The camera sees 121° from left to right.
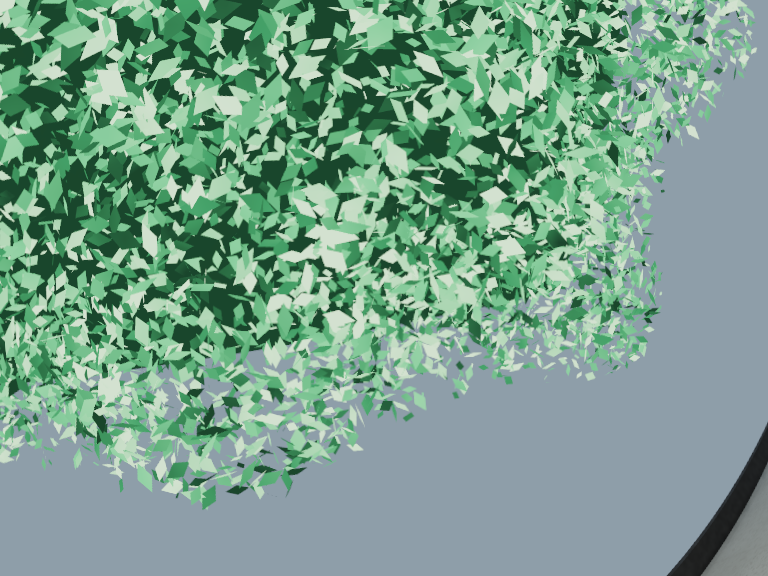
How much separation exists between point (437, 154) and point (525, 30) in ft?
1.815

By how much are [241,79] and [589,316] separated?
122.6 centimetres

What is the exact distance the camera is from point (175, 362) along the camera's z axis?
0.689 m

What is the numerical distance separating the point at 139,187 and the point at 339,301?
1.920ft

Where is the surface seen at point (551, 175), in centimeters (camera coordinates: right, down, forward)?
(31.8, -21.4, 62.2)

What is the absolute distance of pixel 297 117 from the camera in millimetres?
500

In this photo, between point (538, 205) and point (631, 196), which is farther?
point (631, 196)

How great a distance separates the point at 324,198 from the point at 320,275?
43.2 centimetres

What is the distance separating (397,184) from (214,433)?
597mm

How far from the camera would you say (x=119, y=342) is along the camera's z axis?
1.921 feet

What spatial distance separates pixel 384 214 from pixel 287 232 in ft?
0.859

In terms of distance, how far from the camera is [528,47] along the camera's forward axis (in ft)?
1.469

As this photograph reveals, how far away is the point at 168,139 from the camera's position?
1.543 feet

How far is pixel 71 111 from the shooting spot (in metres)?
0.437

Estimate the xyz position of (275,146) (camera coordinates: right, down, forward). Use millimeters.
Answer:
(-190, -248, 588)

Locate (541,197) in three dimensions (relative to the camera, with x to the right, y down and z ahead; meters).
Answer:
(0.370, -0.213, 0.787)

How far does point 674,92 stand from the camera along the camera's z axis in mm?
669

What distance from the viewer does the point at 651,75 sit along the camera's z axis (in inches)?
29.54

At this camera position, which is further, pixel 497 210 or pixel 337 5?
pixel 337 5

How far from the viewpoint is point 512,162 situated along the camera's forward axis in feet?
3.574

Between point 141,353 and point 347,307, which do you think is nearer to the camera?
point 141,353

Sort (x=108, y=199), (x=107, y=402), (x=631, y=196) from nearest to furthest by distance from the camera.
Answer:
(x=108, y=199) → (x=107, y=402) → (x=631, y=196)

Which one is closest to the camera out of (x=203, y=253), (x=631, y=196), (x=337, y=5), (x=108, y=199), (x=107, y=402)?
(x=108, y=199)
